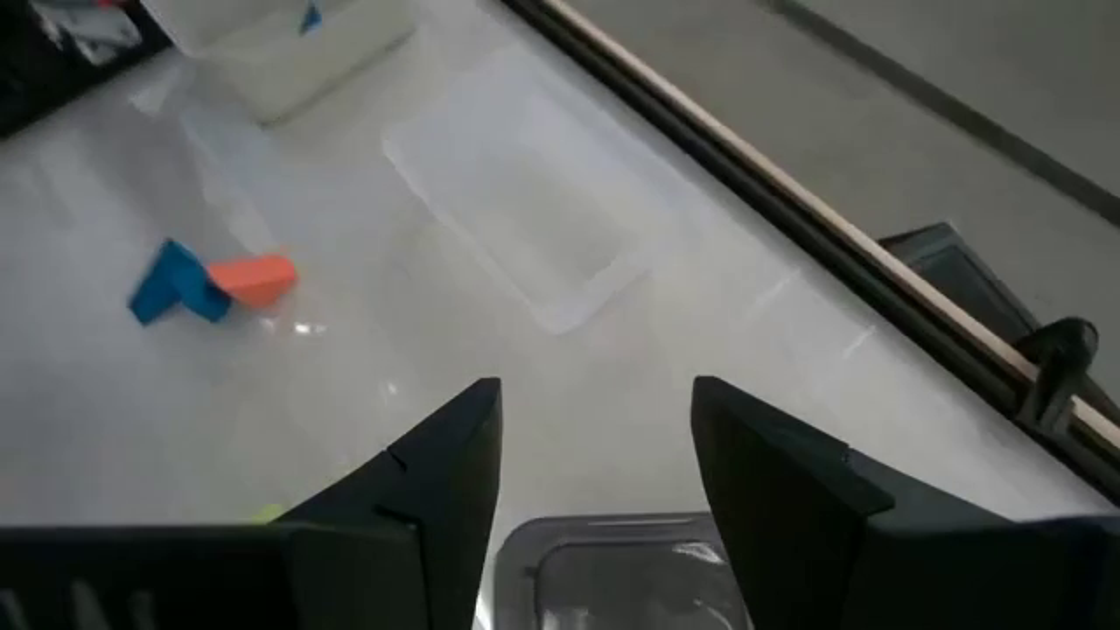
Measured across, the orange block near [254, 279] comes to 3.7 cm.
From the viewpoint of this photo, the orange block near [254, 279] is 40.1 cm away.
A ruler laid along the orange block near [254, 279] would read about 5.4 cm.
